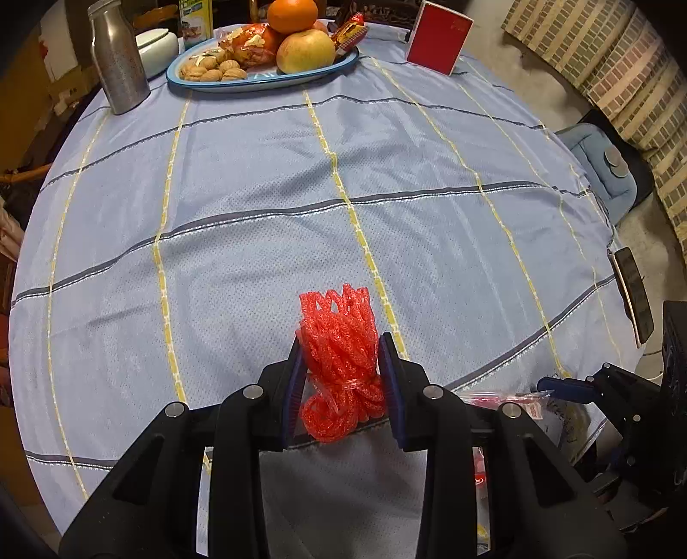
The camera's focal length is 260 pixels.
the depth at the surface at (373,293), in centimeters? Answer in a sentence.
The z-distance from the camera to the surface at (373,293) is 18.9 centimeters.
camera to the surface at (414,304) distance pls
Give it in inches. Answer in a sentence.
Looking through the camera, the surface at (414,304) is about 7.5 inches away.
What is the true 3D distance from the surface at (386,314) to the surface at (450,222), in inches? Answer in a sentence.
The distance from the surface at (386,314) to the surface at (450,222) is 4.4 inches.
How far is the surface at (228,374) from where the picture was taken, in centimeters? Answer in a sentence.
The surface at (228,374) has a depth from the camera of 15.1 centimeters.
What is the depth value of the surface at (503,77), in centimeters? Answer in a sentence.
The surface at (503,77) appears at a camera distance of 98.6 centimeters.
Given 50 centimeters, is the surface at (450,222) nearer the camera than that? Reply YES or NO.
YES.
